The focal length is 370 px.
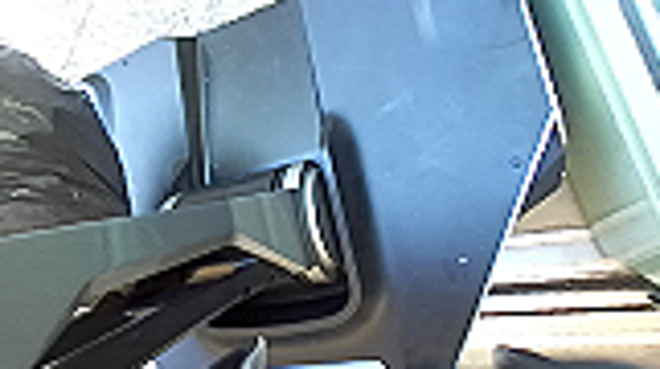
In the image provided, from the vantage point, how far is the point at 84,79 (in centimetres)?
57.4

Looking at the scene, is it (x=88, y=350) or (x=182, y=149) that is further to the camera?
(x=182, y=149)

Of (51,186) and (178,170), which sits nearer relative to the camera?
(51,186)

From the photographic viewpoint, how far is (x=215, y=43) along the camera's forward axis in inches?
22.56

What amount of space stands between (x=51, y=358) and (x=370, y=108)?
0.356 meters

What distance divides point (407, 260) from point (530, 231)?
32.0 cm

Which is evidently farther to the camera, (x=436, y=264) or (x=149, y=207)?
(x=149, y=207)

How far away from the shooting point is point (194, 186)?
50.5 centimetres

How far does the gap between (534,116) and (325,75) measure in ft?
0.776

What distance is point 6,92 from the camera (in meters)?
0.287

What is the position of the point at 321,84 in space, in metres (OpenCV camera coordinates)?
(-0.010, -0.125, 0.459)

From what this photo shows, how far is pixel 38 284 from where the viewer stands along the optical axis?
15.1 centimetres

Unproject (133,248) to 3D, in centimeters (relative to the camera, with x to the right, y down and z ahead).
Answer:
(-10.2, 3.3, 19.2)

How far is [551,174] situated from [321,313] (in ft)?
0.924

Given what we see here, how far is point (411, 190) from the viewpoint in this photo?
0.399 metres

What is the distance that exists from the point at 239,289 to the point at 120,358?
113mm

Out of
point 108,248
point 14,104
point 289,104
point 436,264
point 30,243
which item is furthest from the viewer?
point 289,104

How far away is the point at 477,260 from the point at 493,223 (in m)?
0.041

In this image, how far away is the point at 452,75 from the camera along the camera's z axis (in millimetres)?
404

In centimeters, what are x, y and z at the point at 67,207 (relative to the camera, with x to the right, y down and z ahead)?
(-21.4, 1.8, 30.0)

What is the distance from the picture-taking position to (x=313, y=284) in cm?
41.6

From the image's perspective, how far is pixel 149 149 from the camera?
20.95 inches

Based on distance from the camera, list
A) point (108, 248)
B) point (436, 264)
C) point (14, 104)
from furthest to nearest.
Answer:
point (436, 264), point (14, 104), point (108, 248)
